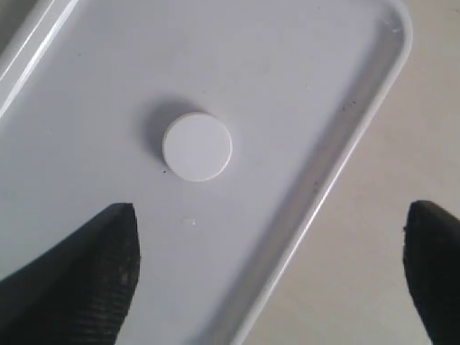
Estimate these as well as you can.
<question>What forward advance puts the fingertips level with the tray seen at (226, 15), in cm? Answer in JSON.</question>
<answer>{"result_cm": 17.2}</answer>
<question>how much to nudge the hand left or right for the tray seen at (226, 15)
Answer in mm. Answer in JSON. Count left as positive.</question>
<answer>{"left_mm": 25}</answer>
